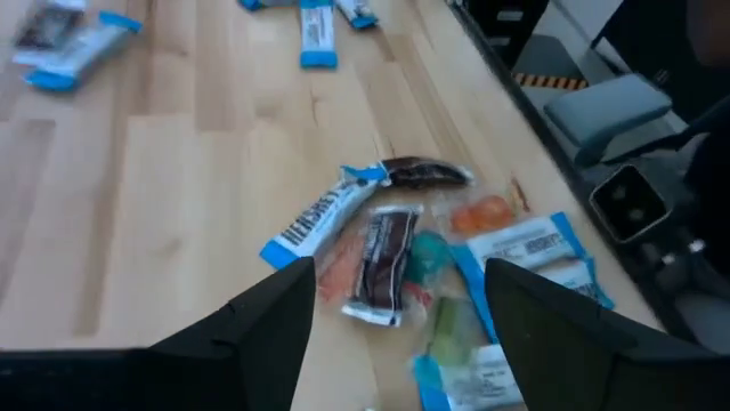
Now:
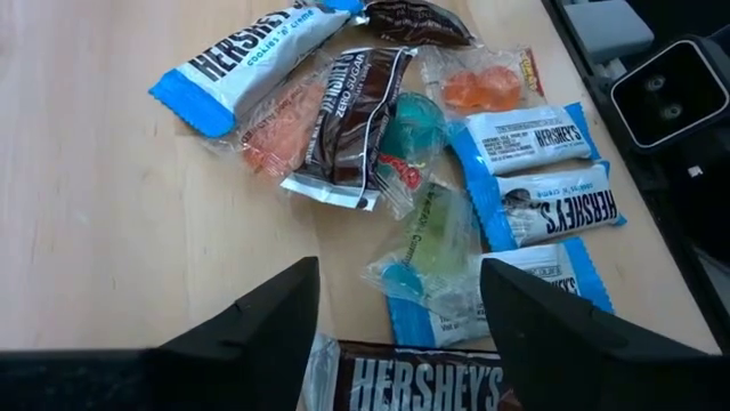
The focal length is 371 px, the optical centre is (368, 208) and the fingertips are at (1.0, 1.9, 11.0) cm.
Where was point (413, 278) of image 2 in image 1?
[433, 370]
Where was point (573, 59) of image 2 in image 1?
[560, 169]
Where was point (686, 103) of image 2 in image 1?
[643, 208]
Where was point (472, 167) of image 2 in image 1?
[474, 278]
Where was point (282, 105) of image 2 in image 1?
[339, 255]
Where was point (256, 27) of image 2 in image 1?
[319, 206]
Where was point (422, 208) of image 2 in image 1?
[435, 318]
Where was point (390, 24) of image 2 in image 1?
[407, 180]
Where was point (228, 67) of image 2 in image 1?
[304, 235]
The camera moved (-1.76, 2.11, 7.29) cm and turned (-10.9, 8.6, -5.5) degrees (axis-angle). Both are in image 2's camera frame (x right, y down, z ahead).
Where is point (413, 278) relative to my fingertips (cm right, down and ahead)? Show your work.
In image 1: (433, 370)
Lens distortion: small
With the camera's turn undone = (433, 370) rotated by (10.9, -8.6, 5.5) degrees = (363, 293)
Parallax in x = 363 - 413 = -50 px
Pixels from centre = 363 - 368 = -5 px
Depth = (focal length × move right - pixels from centre × move ahead) / parallax = (371 × (-1.76) - (-5) × 7.29) / (-50) = (-652.96 - (-36.45)) / (-50) = -616.51 / (-50) = 12.3 cm
Right of the camera = (x - centre x) × depth / focal length = (413 - 368) × 12.3 / 371 = 1.5 cm
Down from the camera = (y - centre y) × depth / focal length = (278 - 208) × 12.3 / 371 = 2.3 cm
Offset = (right, down, depth) - fingertips = (1.5, 2.3, 12.3) - (1.0, 1.9, 11.0) = (0.5, 0.4, 1.3) cm
Would the fingertips close on that exact spot? maybe
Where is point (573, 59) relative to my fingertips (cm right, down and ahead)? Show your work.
In image 1: (560, 169)
Lens distortion: small
With the camera's turn undone = (560, 169) rotated by (10.9, -8.6, 5.5) degrees = (505, 116)
Parallax in x = 505 - 573 = -68 px
Pixels from centre = 505 - 368 = 137 px
Depth = (focal length × move right - pixels from centre × move ahead) / parallax = (371 × (-1.76) - 137 × 7.29) / (-68) = (-652.96 - 998.73) / (-68) = -1651.69 / (-68) = 24.3 cm
Right of the camera ≈ 13.6 cm
Down from the camera ≈ -9.9 cm
Offset = (right, down, depth) - fingertips = (13.6, -9.9, 24.3) - (1.0, 1.9, 11.0) = (12.6, -11.8, 13.3) cm
Would the fingertips close on that exact spot? no
